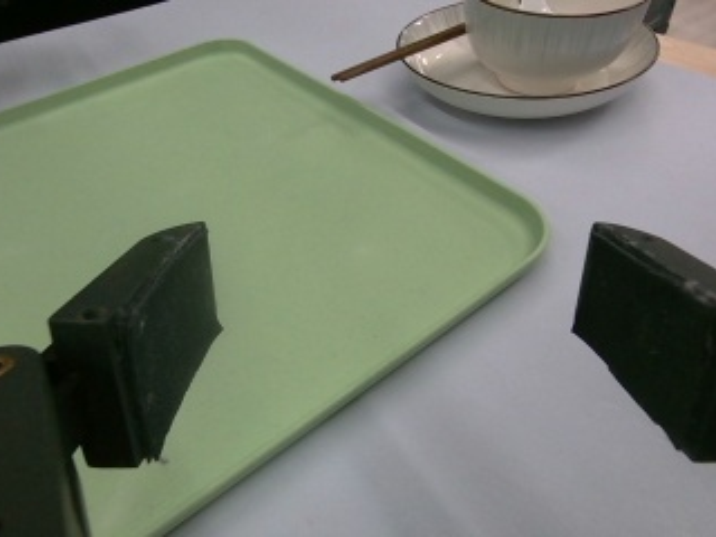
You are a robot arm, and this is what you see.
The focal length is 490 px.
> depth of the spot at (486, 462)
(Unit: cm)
Approx. 17 centimeters
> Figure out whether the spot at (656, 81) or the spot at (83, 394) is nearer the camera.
The spot at (83, 394)
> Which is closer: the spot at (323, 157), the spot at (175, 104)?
The spot at (323, 157)
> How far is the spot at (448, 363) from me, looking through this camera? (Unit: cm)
Approx. 20 centimeters
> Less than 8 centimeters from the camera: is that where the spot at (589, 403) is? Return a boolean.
False
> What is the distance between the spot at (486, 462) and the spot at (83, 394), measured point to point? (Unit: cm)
Approx. 14 centimeters
